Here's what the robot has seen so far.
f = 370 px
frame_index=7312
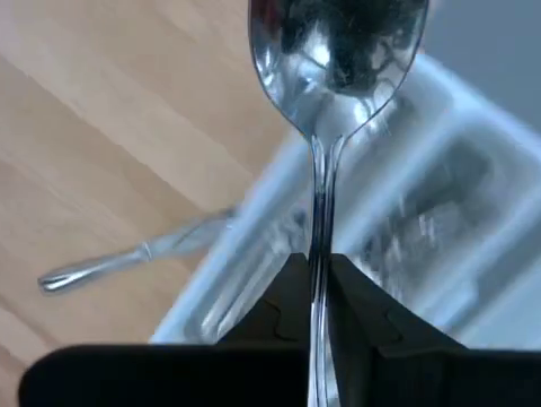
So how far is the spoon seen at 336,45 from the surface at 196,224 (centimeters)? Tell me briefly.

Straight line: 20.3 cm.

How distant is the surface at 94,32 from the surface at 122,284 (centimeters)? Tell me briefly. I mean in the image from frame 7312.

About 18.7 cm apart.

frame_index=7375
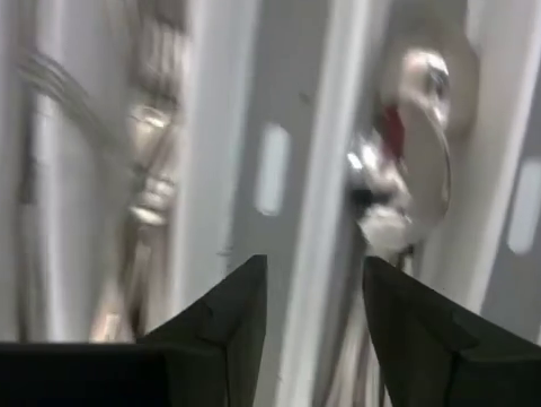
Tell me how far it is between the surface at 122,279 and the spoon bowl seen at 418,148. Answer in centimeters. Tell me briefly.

About 14.8 cm, straight-line.

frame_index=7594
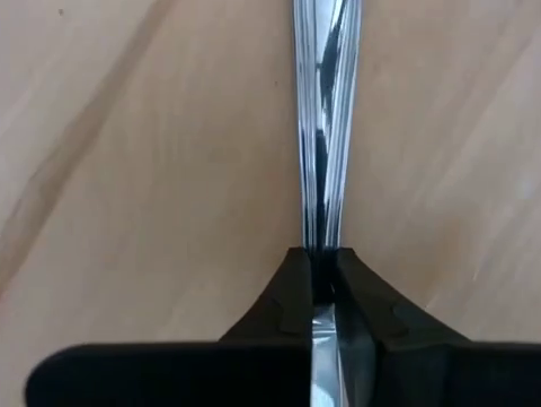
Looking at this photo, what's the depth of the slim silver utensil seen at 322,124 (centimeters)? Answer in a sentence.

That's 9.7 cm.

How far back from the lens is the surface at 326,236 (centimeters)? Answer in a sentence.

I'd say 10.0 cm.

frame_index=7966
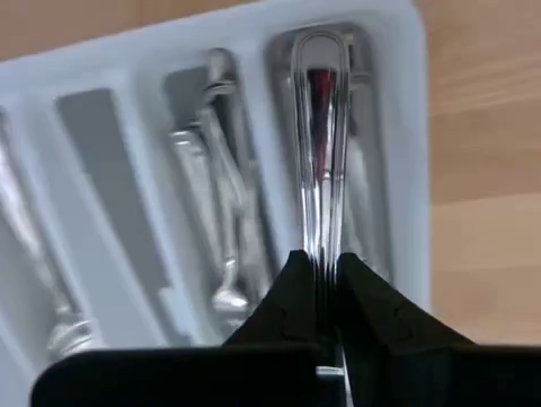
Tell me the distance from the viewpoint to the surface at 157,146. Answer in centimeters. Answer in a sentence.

It's about 19.0 cm away.

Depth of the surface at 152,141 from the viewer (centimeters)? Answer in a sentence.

The depth is 18.9 cm.

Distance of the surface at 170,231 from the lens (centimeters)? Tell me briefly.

Roughly 21.0 cm.

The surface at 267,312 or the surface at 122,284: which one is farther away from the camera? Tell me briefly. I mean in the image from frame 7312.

Probably the surface at 122,284.

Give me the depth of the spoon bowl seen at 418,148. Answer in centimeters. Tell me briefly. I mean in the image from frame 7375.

Depth: 12.9 cm.

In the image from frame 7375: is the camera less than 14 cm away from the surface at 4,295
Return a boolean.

False

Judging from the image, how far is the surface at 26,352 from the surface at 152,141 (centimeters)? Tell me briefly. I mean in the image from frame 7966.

Roughly 18.8 cm.

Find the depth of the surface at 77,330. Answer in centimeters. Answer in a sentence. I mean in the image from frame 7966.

The depth is 24.1 cm.

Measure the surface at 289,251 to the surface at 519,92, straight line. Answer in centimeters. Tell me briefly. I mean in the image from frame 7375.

About 11.5 cm apart.

